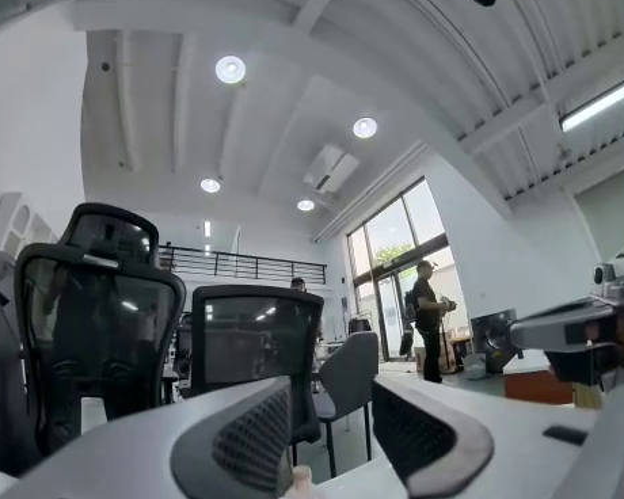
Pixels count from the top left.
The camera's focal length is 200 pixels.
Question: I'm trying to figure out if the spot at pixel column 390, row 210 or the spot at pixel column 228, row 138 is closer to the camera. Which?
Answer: the spot at pixel column 228, row 138

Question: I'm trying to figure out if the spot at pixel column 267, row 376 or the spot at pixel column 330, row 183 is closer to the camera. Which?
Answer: the spot at pixel column 267, row 376

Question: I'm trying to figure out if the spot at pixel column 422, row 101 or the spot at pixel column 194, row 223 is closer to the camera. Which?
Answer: the spot at pixel column 422, row 101

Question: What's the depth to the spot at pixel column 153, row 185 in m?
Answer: 5.11 m

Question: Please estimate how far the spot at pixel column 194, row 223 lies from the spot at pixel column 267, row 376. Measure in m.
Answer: 6.32 m

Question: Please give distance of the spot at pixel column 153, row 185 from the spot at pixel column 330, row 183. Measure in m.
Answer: 5.08 m

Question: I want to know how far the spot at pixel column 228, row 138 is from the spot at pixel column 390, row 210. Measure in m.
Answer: 4.77 m

